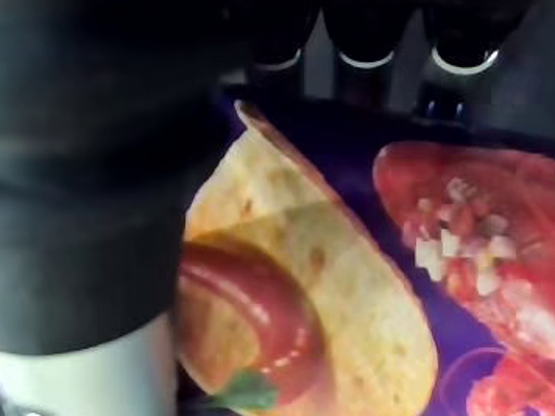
viewer distance to the spot at pixel 384,410	8.3 cm.
distance from camera to the spot at pixel 131,340	6.4 cm.
camera-to-spot at pixel 544,307 distance	8.0 cm.
measured distance the spot at pixel 384,410 to the spot at pixel 544,307	3.3 cm.
distance camera to the spot at pixel 538,390	8.1 cm.
estimated 3D distance, the spot at pixel 131,340 to the spot at pixel 521,408	6.9 cm.
